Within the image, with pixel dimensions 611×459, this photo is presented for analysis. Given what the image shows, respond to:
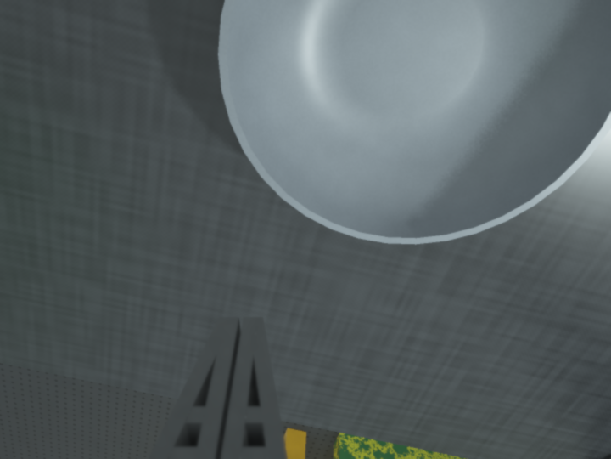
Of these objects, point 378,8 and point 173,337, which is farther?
point 173,337

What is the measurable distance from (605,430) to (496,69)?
263mm

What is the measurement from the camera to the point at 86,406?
1356mm

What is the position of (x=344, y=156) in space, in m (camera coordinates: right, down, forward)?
(0.017, -0.031, 0.213)

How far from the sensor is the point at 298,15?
18.5cm

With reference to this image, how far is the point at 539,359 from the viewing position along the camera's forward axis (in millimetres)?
292

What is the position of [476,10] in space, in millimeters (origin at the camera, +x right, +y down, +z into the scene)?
(64, -82, 186)

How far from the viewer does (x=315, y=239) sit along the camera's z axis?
25.3 centimetres

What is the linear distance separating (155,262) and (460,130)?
16.8cm

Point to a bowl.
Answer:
(416, 106)

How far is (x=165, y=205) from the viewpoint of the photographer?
0.246 metres

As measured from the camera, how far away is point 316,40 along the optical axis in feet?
0.638

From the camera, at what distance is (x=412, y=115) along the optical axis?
209mm

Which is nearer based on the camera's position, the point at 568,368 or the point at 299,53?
the point at 299,53

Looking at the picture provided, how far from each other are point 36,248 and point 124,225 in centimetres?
5.4

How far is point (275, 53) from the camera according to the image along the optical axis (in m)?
0.188

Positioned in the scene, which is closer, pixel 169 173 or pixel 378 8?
pixel 378 8

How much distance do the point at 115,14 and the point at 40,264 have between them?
0.147 meters
